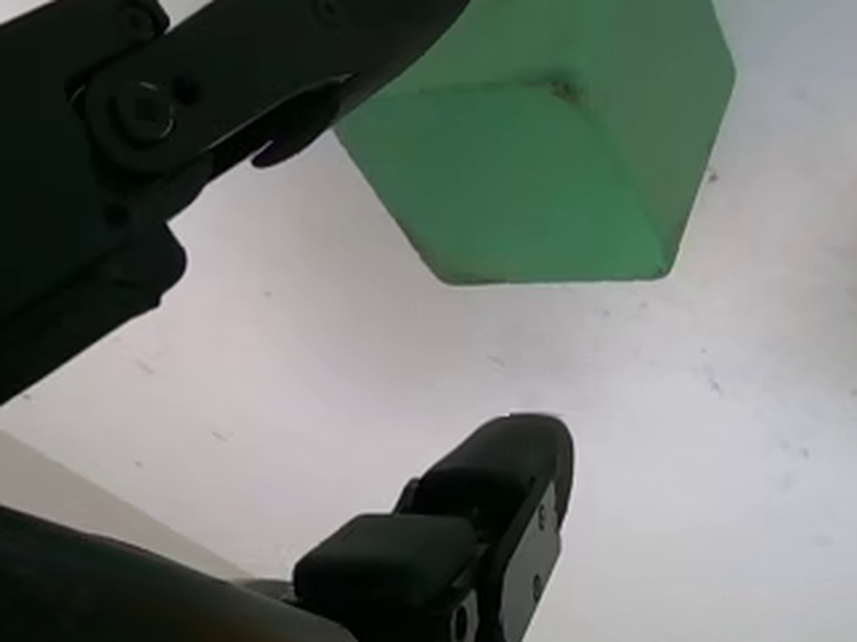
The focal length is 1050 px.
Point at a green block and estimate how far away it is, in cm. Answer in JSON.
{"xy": [539, 149], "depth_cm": 16.4}
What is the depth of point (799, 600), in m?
0.371
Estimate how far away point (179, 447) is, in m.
0.537
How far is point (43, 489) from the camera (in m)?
0.672
